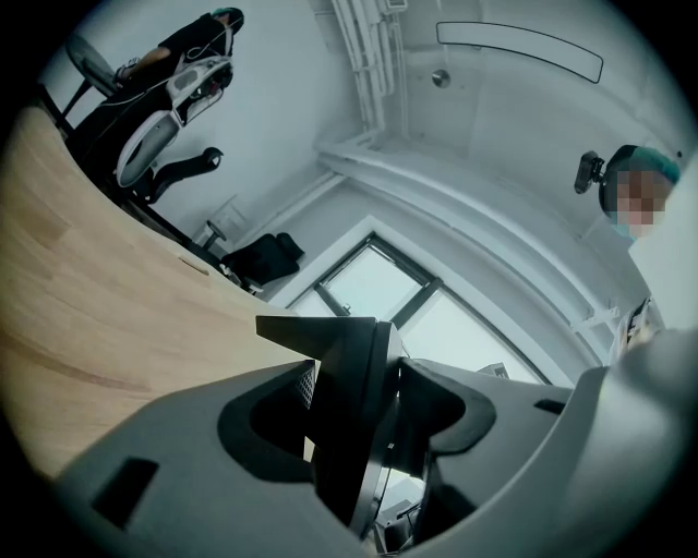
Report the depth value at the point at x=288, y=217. Looking through the camera, the point at x=288, y=217 is about 174 cm away.
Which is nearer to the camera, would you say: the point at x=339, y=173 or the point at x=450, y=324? Looking at the point at x=339, y=173 and the point at x=450, y=324, what sits nearer the lens is the point at x=450, y=324.
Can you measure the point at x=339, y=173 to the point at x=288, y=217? The distance from the point at x=339, y=173 to the point at x=288, y=217 is 83 cm.
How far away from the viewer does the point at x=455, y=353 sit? Seen from the camera, the point at x=455, y=353 lies at a depth of 124 cm.
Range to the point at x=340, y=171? From the look of it, the point at x=340, y=171 is 177 cm from the camera.
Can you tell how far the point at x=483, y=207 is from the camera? The distance from the camera to the point at x=483, y=207 comes out to 85 cm.
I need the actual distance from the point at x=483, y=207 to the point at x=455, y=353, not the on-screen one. A string stretched from the point at x=483, y=207 to the point at x=455, y=353 would measure 118 cm.
